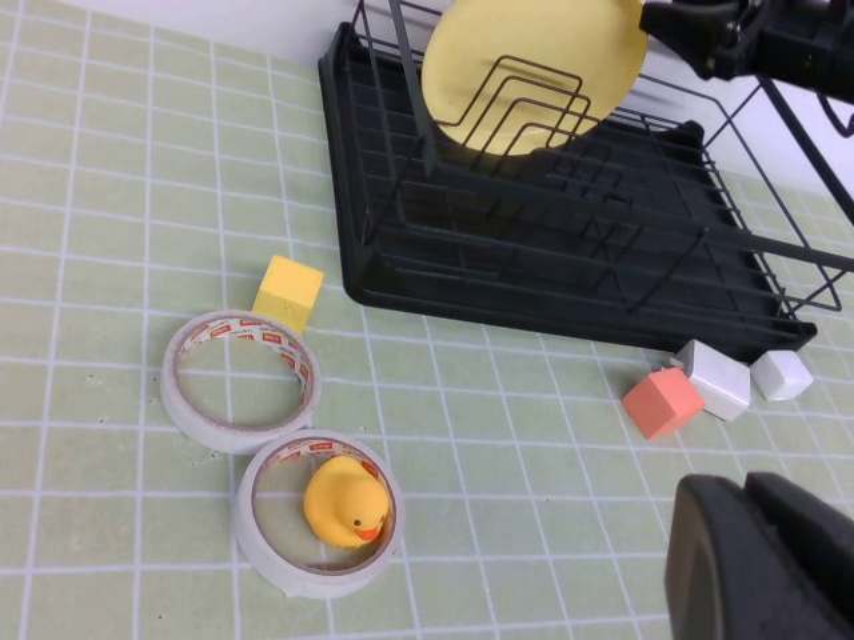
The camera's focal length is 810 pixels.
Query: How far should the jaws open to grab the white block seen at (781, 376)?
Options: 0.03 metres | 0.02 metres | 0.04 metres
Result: 0.04 metres
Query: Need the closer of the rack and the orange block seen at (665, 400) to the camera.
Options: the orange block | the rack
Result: the orange block
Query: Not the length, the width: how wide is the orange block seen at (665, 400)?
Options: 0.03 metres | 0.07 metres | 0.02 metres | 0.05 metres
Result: 0.05 metres
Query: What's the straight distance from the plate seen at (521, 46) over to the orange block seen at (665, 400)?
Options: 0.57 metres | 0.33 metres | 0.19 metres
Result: 0.33 metres
